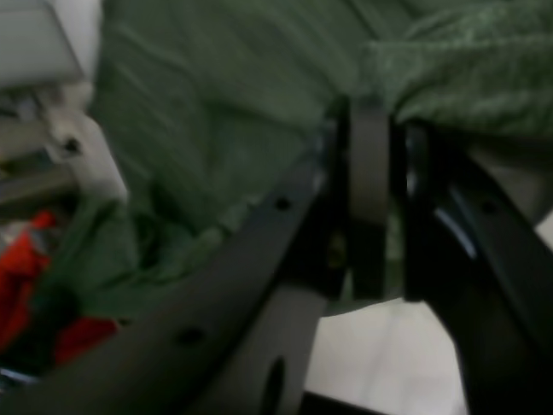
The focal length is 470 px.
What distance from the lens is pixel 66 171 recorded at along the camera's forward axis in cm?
98.9

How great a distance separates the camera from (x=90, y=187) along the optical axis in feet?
2.941

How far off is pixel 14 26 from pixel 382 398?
628 mm

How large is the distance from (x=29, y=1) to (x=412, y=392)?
2.140 ft

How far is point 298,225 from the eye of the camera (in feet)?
0.261

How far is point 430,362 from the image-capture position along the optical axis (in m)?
0.277

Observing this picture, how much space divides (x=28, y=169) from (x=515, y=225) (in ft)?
3.551

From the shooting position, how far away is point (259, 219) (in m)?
0.083

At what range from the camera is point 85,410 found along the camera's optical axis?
5.4 cm

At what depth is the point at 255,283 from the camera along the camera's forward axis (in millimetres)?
69

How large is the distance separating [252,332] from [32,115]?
3.624 ft

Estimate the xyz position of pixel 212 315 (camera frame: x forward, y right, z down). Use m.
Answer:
(0.065, -0.008, 0.014)

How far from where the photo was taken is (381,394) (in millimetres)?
340

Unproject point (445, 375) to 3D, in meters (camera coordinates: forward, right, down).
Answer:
(0.270, 0.100, 0.100)

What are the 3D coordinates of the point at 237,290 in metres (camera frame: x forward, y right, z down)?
(0.069, -0.005, 0.011)

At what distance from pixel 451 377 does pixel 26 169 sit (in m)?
0.971

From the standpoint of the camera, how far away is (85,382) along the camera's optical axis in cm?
5.8
